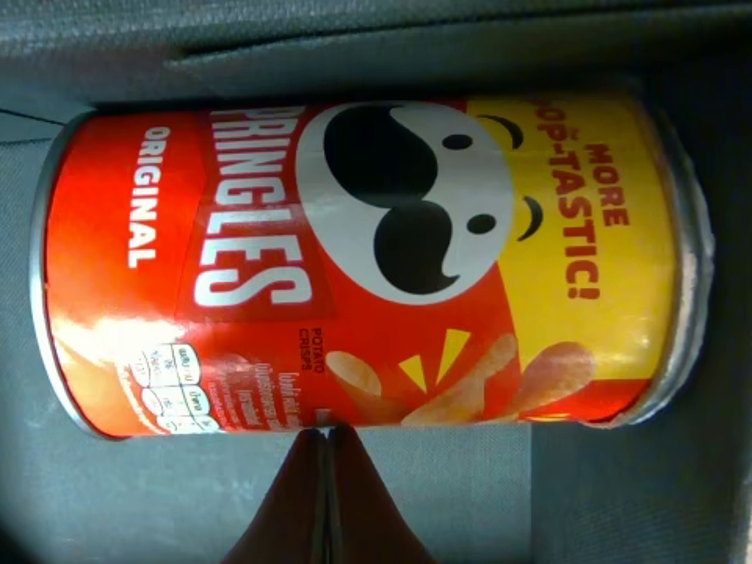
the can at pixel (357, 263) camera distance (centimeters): 8.2
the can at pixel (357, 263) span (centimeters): 11.0
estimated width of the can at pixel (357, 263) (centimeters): 5.7
